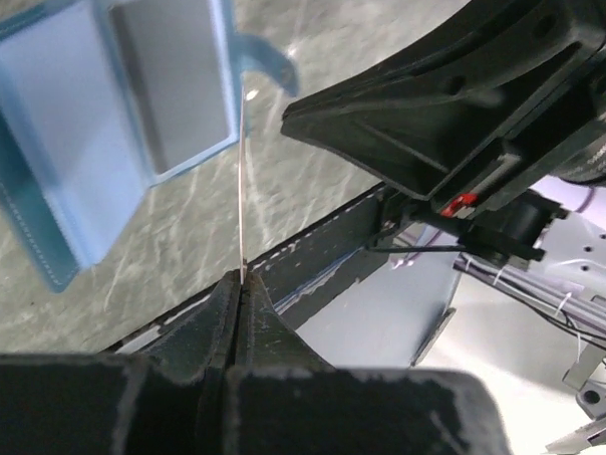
Which is closest to the camera between the spot at pixel (64, 312) and the spot at pixel (312, 342)? Use a full sentence.
Of the spot at pixel (64, 312) and the spot at pixel (312, 342), the one in front from the camera's view is the spot at pixel (64, 312).
Say how far the spot at pixel (64, 312) is from the spot at pixel (402, 166). (in mm) Use a full sentence.
The vector from the spot at pixel (64, 312) to the spot at pixel (402, 166) has a length of 199 mm.
For this image, is the spot at pixel (49, 147) less than 340 mm away from the camera?
Yes.
